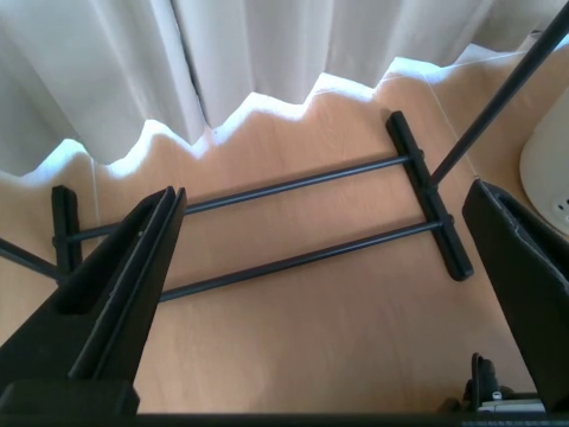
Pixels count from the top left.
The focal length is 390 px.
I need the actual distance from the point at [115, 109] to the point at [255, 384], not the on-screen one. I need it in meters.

My estimate is 0.61 m.

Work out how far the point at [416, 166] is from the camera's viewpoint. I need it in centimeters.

It's about 88 cm away.

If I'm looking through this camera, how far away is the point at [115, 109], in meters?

About 0.81 m from the camera.

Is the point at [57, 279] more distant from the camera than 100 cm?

no

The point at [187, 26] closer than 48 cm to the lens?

no

